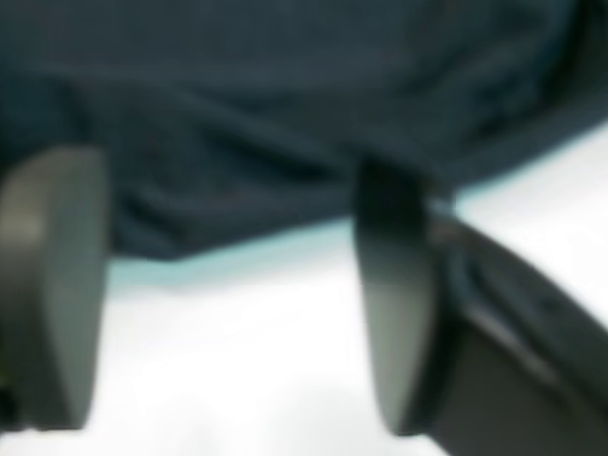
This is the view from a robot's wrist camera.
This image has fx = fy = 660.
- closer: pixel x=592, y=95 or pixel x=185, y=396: Pixel x=185, y=396.
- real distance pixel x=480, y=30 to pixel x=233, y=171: 8.5 centimeters.
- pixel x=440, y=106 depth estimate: 19.3 centimeters.
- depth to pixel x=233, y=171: 17.9 centimeters.
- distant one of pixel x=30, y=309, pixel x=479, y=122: Pixel x=479, y=122.
